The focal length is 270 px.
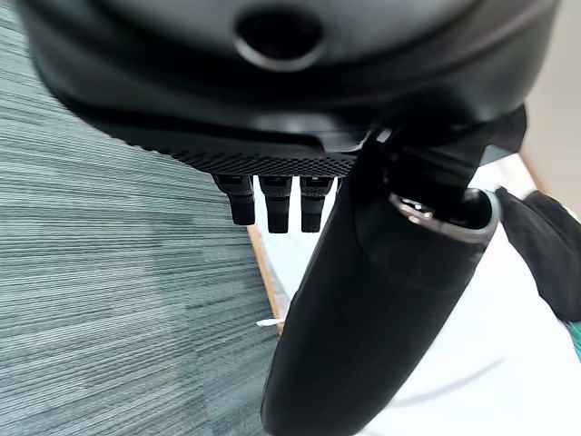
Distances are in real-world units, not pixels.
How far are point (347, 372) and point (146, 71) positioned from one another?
77 mm

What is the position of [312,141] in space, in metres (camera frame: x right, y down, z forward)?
(0.002, -0.019, 0.060)

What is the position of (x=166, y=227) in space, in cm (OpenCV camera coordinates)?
(-33.7, -0.3, 67.8)

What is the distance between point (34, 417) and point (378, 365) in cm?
60.9

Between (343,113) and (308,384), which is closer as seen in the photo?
(343,113)

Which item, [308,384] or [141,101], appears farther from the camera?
[308,384]

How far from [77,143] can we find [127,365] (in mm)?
488

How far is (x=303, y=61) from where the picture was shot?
0.043 metres

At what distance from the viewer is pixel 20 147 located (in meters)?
0.534

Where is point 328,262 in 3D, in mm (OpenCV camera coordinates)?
(6, 8, 67)

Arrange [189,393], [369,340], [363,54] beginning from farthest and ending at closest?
1. [189,393]
2. [369,340]
3. [363,54]

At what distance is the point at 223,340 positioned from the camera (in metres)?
0.672

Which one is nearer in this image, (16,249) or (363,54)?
(363,54)

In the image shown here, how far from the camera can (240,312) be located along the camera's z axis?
0.732 meters

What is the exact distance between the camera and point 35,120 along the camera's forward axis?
1.874ft

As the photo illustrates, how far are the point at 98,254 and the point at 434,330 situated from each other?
0.666m

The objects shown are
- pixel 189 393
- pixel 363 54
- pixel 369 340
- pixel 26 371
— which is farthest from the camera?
pixel 189 393

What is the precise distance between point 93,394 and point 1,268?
262 millimetres

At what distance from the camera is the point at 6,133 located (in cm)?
52.7

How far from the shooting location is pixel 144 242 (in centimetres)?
63.0

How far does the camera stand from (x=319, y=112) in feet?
0.168

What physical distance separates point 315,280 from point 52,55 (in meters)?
0.065

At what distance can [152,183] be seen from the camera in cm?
69.8
